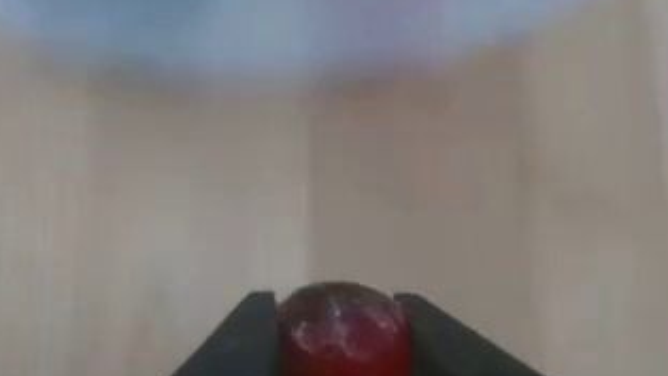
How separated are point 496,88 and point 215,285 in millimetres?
77

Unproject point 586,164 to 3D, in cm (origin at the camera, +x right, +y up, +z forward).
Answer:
(5.5, 0.5, 15.9)

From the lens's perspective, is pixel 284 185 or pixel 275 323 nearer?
pixel 275 323

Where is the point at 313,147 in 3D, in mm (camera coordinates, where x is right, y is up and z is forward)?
(-5, 9, 149)

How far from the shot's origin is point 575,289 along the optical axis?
0.15m

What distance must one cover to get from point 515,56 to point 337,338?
3.77 inches

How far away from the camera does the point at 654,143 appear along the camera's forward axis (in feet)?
0.54

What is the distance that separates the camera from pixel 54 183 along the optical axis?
0.14m

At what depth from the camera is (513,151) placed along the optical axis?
0.16 m

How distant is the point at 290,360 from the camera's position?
92mm

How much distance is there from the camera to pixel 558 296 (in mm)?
150

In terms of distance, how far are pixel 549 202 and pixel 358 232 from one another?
4.3 centimetres

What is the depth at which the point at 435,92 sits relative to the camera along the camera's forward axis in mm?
157

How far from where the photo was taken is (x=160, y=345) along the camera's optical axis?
13.2 centimetres

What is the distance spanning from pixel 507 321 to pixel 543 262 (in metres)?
0.02

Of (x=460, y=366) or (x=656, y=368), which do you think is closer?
(x=460, y=366)

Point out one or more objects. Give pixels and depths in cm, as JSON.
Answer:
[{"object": "round red berry", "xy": [345, 360], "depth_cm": 9.0}]

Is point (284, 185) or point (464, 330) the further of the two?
point (284, 185)
